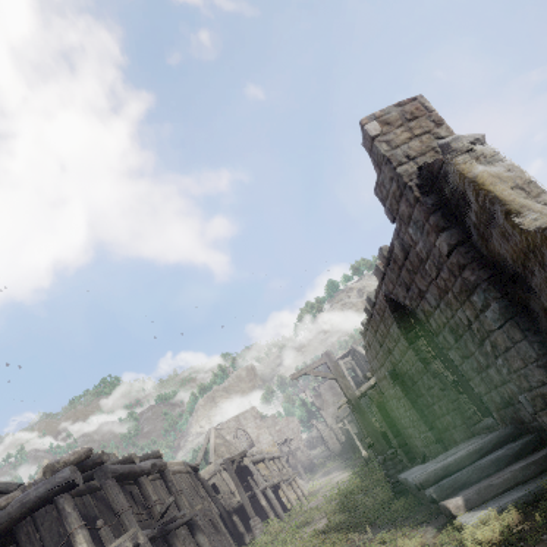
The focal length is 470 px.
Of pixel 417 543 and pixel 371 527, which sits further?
pixel 371 527

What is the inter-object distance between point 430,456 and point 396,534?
7.81m

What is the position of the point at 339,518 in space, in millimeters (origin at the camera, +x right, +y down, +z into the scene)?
(2068, 7755, 14168)

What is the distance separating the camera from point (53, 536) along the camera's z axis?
12595 mm

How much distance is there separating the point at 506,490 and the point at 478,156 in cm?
562

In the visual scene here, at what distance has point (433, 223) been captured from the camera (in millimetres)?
8378

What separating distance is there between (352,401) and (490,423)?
4302 millimetres

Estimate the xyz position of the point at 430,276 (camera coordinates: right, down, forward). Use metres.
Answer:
(3.31, 0.13, 10.22)

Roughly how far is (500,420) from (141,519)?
14315 millimetres

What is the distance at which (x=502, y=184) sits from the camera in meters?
7.06

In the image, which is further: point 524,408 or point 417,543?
point 524,408

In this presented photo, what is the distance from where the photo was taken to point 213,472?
32.7 meters

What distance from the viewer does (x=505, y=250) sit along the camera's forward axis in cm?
727

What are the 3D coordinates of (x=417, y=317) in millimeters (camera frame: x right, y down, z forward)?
(3870, 1269, 12903)

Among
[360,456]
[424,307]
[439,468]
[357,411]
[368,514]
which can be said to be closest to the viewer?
[439,468]

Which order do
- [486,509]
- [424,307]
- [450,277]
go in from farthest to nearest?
[424,307] → [450,277] → [486,509]

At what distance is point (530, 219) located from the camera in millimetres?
6844

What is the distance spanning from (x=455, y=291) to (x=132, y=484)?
16556 mm

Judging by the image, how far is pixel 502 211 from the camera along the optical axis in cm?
694

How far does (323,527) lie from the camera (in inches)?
561

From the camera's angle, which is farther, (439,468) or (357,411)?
(357,411)

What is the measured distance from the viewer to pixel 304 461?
7385cm

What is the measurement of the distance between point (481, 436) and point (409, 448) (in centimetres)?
893
